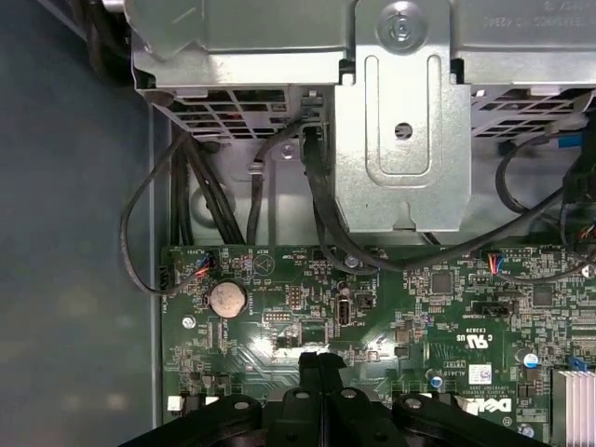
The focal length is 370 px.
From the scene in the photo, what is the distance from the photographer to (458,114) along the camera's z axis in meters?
0.130

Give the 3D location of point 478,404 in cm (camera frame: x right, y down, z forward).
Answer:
(10.6, 10.3, 21.2)

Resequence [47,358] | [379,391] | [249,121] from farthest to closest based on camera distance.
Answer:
[379,391]
[249,121]
[47,358]

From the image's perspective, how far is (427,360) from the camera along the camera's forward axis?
0.212 metres

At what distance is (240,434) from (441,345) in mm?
149

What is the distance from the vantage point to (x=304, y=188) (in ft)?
0.743

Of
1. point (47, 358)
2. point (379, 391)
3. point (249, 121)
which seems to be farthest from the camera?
point (379, 391)

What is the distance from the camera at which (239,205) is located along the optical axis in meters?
0.230

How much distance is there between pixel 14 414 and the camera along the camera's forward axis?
4.21 inches

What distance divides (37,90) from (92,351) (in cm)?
10.0

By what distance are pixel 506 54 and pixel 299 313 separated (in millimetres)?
157

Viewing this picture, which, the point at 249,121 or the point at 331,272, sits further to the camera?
the point at 331,272

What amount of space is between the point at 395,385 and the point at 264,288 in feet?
0.310

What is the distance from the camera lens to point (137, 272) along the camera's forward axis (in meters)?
0.191

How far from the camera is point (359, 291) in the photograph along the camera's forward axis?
0.213 metres

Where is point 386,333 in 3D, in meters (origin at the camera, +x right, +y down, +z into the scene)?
(0.053, 0.061, 0.213)

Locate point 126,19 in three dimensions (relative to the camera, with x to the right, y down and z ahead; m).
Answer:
(-0.065, -0.080, 0.139)

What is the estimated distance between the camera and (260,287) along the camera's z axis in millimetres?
214

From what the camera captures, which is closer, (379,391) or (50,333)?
(50,333)

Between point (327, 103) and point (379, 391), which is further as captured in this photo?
point (379, 391)

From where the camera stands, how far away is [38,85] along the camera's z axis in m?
0.117

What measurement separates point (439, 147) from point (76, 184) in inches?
5.28

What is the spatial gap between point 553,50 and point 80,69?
0.176 metres
